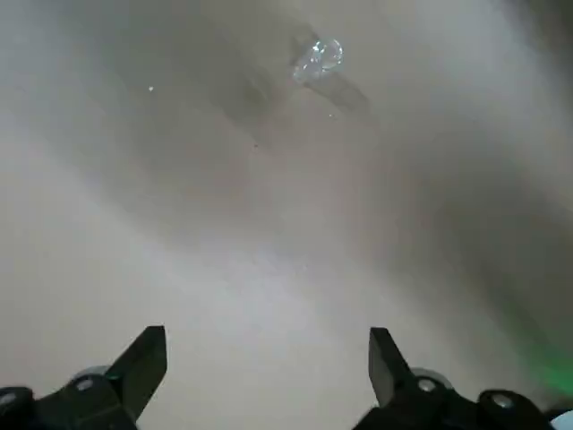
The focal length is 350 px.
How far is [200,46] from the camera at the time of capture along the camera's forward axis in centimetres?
32.0

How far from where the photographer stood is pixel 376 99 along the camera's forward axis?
36.6 centimetres

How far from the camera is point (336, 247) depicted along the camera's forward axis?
0.389 m

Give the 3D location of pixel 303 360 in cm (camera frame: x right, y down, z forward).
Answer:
(1.8, 16.6, 41.0)

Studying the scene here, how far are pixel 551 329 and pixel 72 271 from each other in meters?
0.606

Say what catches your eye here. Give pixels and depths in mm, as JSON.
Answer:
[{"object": "sample vial", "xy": [318, 60], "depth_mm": 345}]

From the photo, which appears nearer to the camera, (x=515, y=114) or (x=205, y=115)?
(x=205, y=115)

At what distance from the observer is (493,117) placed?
1.308ft

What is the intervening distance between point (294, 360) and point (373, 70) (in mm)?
334

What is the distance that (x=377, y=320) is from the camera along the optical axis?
42.0 cm

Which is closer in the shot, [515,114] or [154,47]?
[154,47]

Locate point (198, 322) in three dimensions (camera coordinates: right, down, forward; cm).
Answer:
(-9.7, 11.1, 37.4)

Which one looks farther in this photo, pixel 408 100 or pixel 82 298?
pixel 408 100

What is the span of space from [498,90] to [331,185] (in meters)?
0.224

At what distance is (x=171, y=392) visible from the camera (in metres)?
0.383

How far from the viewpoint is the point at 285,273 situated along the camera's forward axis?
383 millimetres

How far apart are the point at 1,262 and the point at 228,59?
0.285 meters

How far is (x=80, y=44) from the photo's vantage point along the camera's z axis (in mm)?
300
